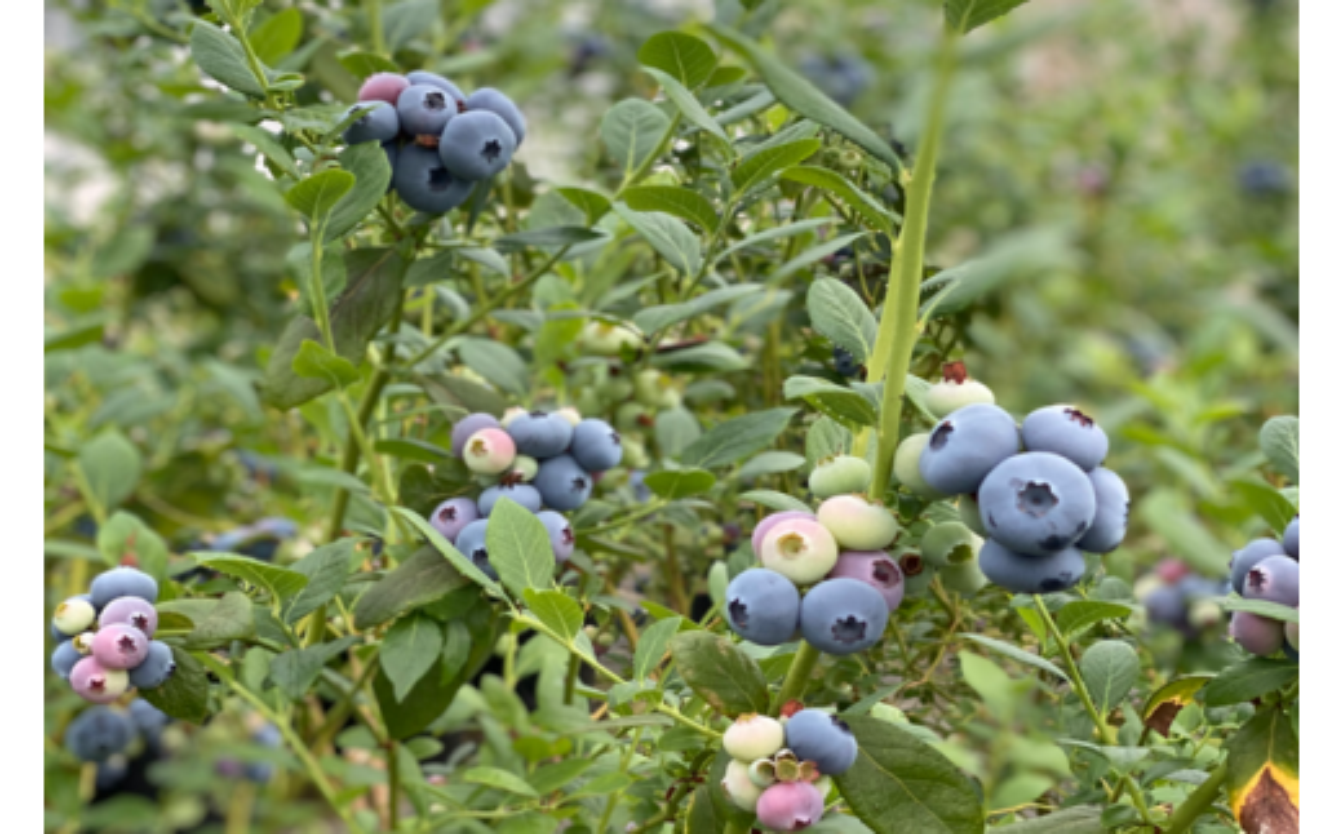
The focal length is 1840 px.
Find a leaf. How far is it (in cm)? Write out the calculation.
Pixel: (807, 96)
Endpoints: (711, 24), (902, 169)
Apparent size = sqrt((902 - 711)^2 + (169 - 24)^2) = 240 px
Actual size ≈ 3.7 cm
Distance from the camera = focal length * actual size / apparent size = 1840 * 3.7 / 240 = 28.4 cm
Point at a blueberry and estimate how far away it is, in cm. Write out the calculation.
Pixel: (1031, 569)
Endpoints: (980, 564), (1086, 571)
Apparent size = sqrt((1086 - 980)^2 + (571 - 564)^2) = 106 px
Actual size ≈ 1.6 cm
Distance from the camera = focal length * actual size / apparent size = 1840 * 1.6 / 106 = 27.8 cm
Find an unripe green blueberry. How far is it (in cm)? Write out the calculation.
Pixel: (858, 522)
Endpoints: (817, 509), (894, 535)
Apparent size = sqrt((894 - 817)^2 + (535 - 509)^2) = 81 px
Actual size ≈ 1.3 cm
Distance from the camera = focal length * actual size / apparent size = 1840 * 1.3 / 81 = 29.5 cm
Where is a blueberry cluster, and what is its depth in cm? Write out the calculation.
Pixel: (525, 473)
Endpoints: (435, 528), (608, 424)
Apparent size = sqrt((608 - 435)^2 + (528 - 424)^2) = 202 px
Actual size ≈ 4.2 cm
Distance from the camera = focal length * actual size / apparent size = 1840 * 4.2 / 202 = 38.3 cm
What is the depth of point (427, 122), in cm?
36.9
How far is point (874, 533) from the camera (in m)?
0.29
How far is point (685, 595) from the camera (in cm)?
48.4
